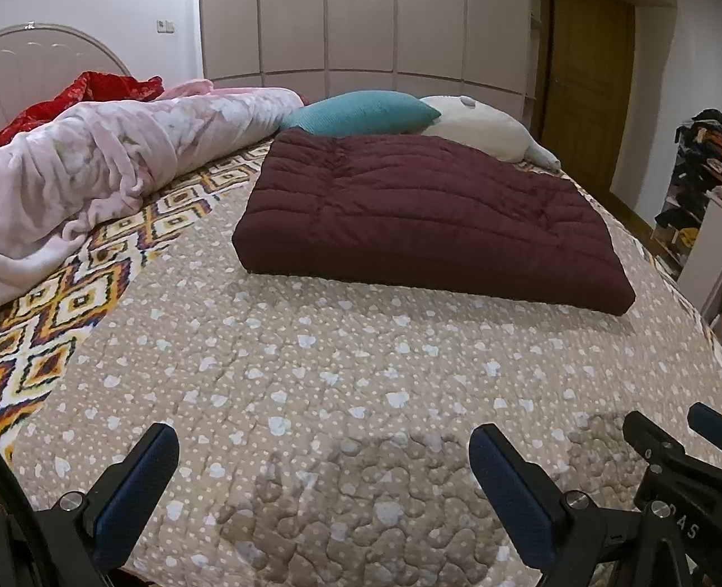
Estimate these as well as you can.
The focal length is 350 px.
Does the pink blanket located at (65, 187) or pixel (489, 306) sit farther from the camera? Tell me briefly.
The pink blanket located at (65, 187) sits farther back.

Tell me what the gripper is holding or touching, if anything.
The gripper doesn't appear to be holding anything; its fingers are open above the bed.

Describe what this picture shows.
A folded dark maroon quilted item lies on a bed with a beige patterned cover, with a teal pillow, a white plush-looking item and a pink blanket nearby, and black gripper parts in the foreground.

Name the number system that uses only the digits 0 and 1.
Binary

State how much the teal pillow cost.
I can't tell what the teal pillow cost from a photo.

